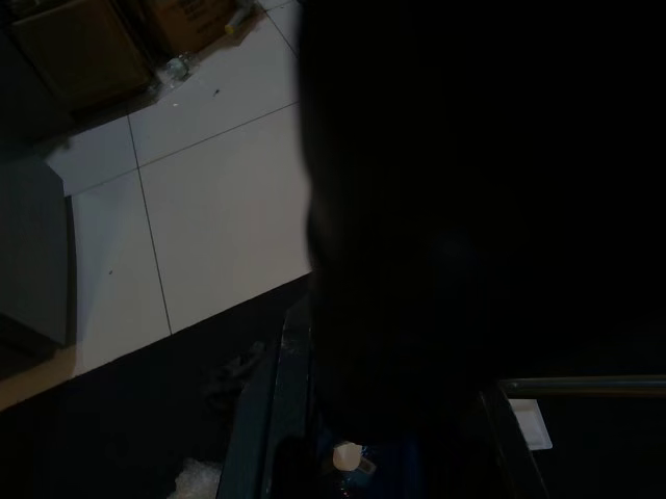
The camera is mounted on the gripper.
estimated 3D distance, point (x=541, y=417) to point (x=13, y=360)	102.2 cm
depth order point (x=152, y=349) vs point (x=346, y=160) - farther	point (x=152, y=349)
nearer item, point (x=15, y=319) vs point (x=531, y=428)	point (x=531, y=428)
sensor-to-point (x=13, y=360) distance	88.1 cm
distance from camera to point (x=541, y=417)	64.4 cm
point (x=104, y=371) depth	88.7 cm
